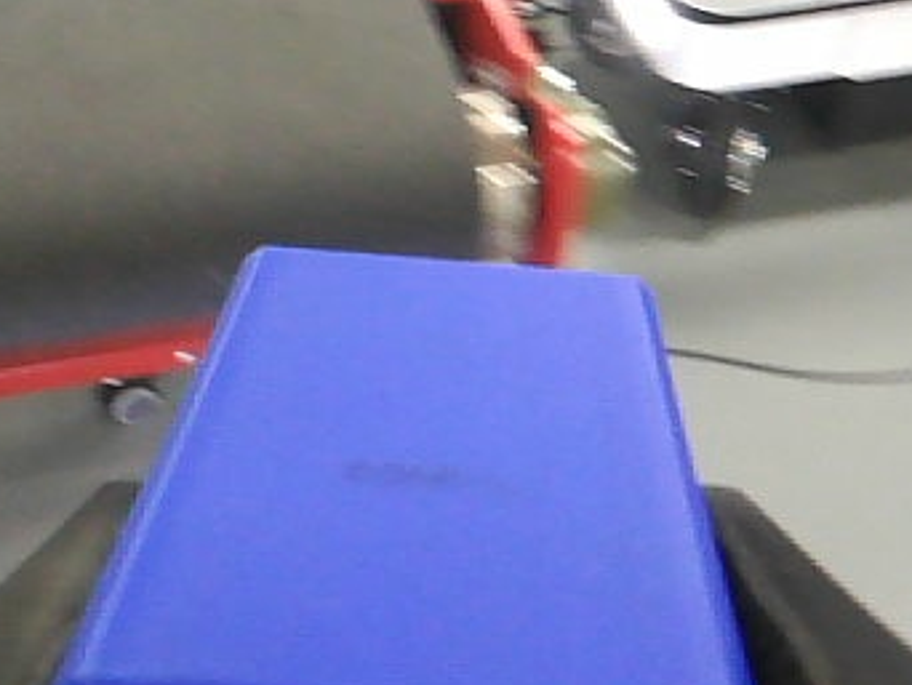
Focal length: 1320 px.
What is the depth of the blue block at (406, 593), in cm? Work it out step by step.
True span ≈ 4.3 cm
Endpoints: (100, 593), (726, 593)
Span in the image = 726 - 100 = 626 px
Distance from the camera = focal length · true span / span in the image = 1320 · 4.3 / 626 = 9.1 cm
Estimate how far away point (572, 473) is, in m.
0.10
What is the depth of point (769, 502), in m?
1.44
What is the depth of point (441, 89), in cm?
61.5
